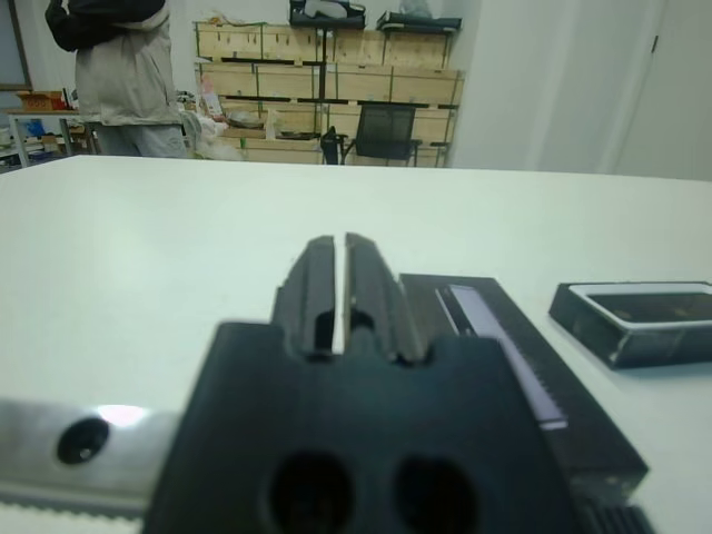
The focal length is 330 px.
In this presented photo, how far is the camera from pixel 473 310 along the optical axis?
0.133 metres

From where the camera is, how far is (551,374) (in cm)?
10.5

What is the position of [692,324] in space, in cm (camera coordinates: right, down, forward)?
(14.9, 2.3, 13.3)

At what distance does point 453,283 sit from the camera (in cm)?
15.1

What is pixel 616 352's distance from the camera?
0.433 ft

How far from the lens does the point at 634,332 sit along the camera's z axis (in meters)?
0.129

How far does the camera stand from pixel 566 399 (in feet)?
0.314

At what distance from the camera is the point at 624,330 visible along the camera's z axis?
0.428 feet

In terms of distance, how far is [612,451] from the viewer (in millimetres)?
83

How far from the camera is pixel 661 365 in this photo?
137mm

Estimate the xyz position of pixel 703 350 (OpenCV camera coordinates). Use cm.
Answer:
(15.8, 3.6, 13.6)
